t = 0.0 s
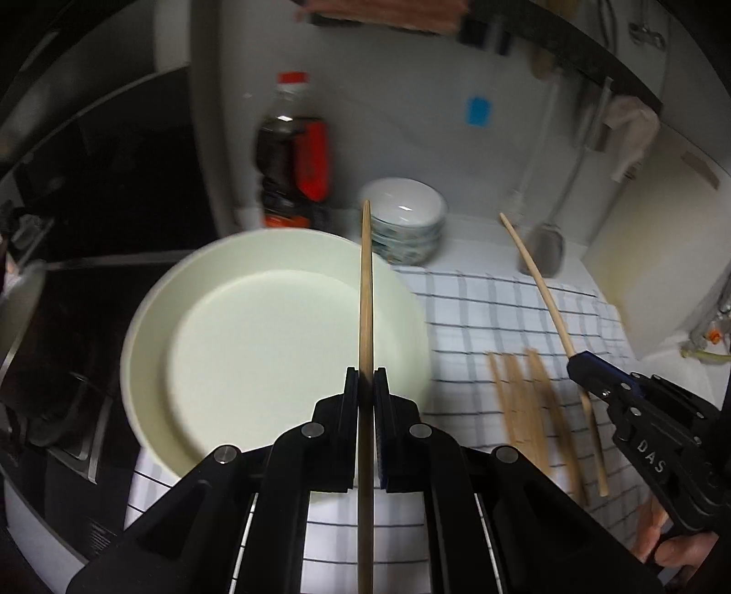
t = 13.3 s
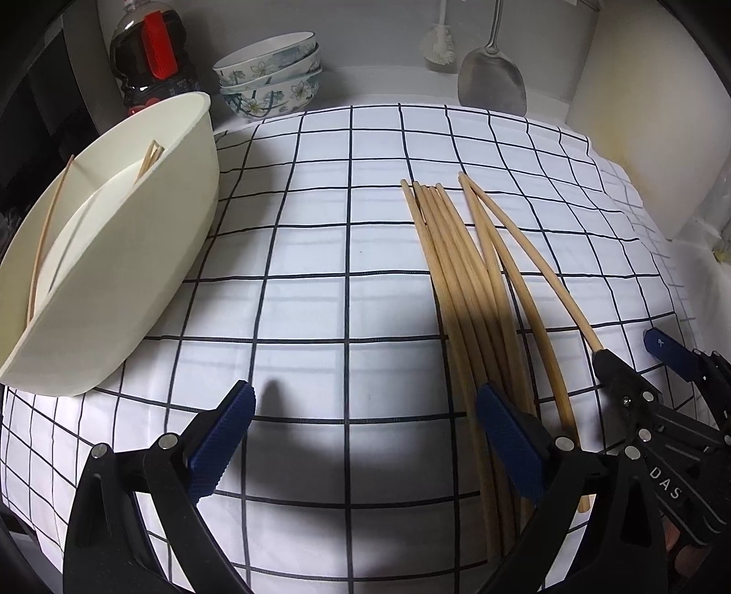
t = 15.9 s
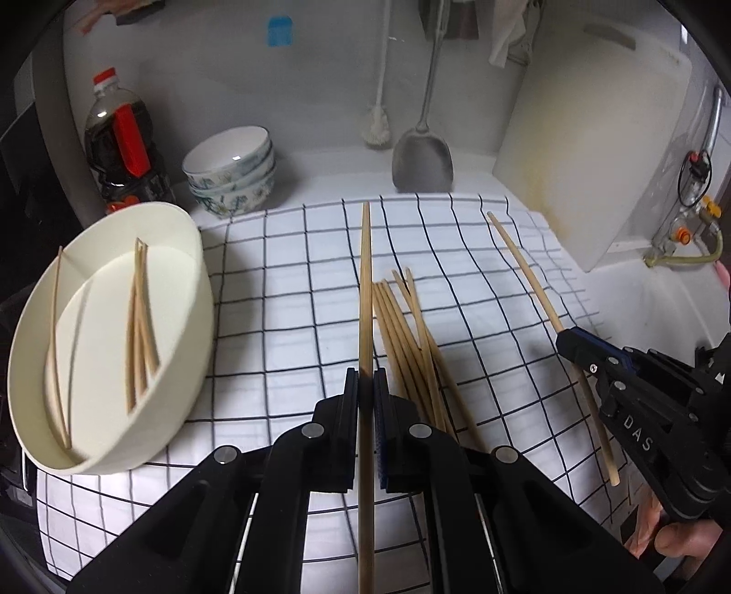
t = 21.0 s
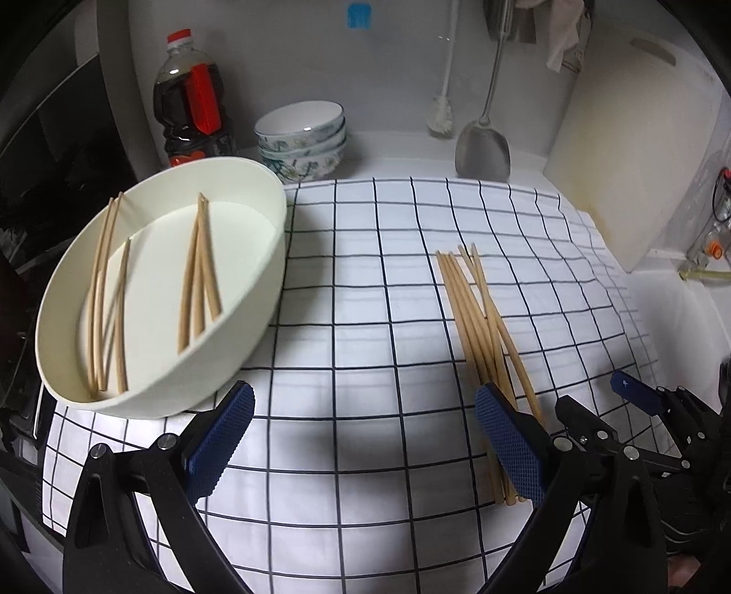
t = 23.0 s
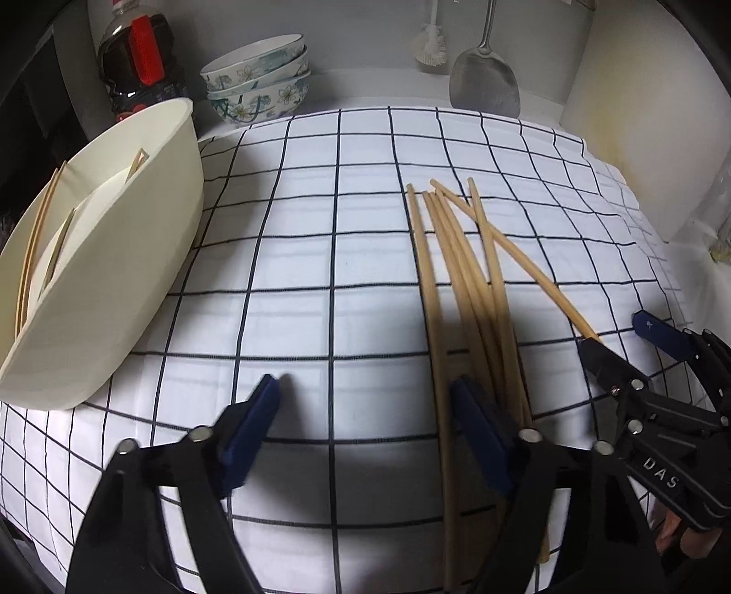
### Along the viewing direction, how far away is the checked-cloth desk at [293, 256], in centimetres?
15.9 cm.

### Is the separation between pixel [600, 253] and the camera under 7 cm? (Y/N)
N.

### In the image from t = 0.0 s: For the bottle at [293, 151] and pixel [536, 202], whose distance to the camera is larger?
Pixel [536, 202].

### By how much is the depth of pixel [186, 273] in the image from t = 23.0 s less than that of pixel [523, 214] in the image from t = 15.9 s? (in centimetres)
20.9 cm.

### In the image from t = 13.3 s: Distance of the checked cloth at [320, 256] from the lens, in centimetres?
16.0 cm.

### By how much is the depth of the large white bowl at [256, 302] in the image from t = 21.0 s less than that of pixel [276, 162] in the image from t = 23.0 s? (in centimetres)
4.0 cm.

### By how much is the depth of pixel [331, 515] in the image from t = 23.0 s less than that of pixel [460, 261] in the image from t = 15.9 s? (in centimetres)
21.7 cm.

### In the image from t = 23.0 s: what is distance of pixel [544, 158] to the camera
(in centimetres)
21.8 cm.

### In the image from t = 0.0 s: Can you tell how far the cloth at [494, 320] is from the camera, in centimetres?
35.9 cm.

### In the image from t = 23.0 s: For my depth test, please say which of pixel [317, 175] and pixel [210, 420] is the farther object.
Pixel [317, 175].

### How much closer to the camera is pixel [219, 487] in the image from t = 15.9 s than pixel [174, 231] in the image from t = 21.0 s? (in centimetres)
21.3 cm.

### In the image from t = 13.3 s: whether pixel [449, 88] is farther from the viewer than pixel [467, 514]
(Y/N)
Y.

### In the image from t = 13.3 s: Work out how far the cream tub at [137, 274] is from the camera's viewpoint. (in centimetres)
10.0 cm.

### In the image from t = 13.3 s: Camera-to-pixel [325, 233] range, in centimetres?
16.9 cm.

